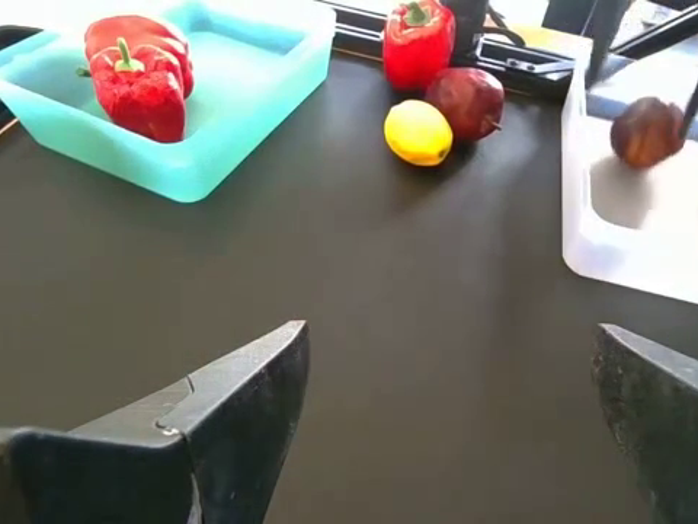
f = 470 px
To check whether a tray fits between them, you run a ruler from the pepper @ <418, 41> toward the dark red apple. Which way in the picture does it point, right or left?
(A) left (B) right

B

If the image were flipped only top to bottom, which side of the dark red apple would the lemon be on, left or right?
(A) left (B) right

A

